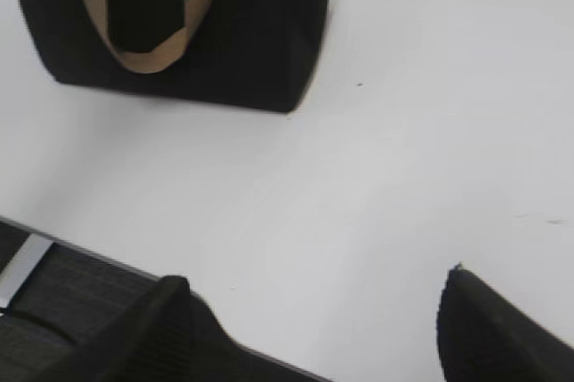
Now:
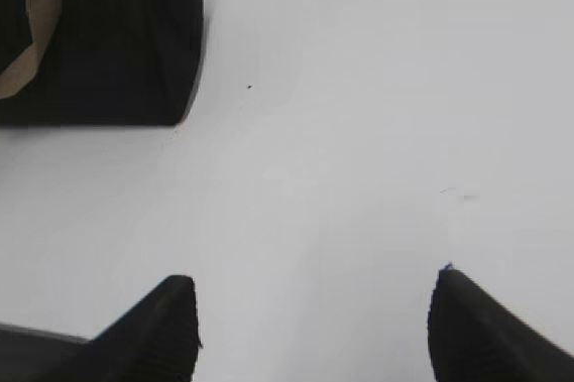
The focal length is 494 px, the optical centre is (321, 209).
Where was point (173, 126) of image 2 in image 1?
[286, 113]
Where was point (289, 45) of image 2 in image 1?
[403, 48]
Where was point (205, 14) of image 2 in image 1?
[329, 9]
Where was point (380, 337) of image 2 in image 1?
hidden
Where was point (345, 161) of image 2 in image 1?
[440, 168]
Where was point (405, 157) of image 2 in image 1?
[500, 172]
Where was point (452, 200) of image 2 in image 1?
[541, 221]
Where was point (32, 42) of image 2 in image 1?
[182, 28]
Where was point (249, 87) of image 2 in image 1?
[359, 85]
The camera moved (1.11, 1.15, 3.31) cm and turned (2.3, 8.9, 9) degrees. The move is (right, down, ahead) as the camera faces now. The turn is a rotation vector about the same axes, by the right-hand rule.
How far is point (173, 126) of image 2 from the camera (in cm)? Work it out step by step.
Match in image 1: (286, 113)
Lens distortion: small
With the camera's turn undone = (286, 113) rotated by (-2.3, -8.9, -9) degrees = (195, 144)
Shift in x = 195 - 173 = 22 px
Pixels from centre = 195 - 321 = -126 px
Depth = (focal length * move right - pixels from centre * move ahead) / shift = (494 * 1.11 - (-126) * 3.31) / 22 = (548.34 - (-417.06)) / 22 = 965.4 / 22 = 43.9 cm
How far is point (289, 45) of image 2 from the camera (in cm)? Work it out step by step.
Match in image 1: (403, 48)
Lens distortion: small
With the camera's turn undone = (403, 48) rotated by (-2.3, -8.9, -9) degrees = (301, 66)
Shift in y = 66 - 45 = 21 px
Pixels from centre = 66 - 209 = -143 px
Depth = (focal length * move down - pixels from centre * move ahead) / shift = (494 * 1.15 - (-143) * 3.31) / 21 = (568.1 - (-473.33)) / 21 = 1041.43 / 21 = 49.6 cm
